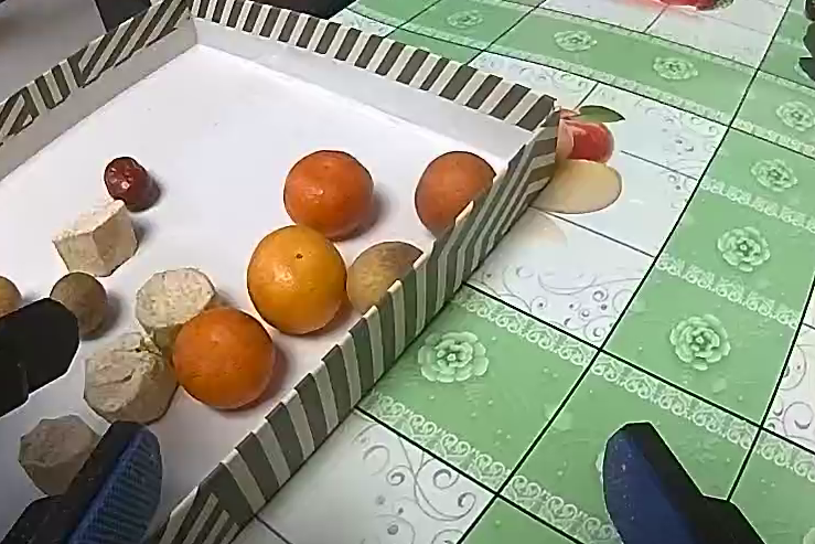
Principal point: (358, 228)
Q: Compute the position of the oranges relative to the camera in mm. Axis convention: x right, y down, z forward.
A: [-26, 9, 207]
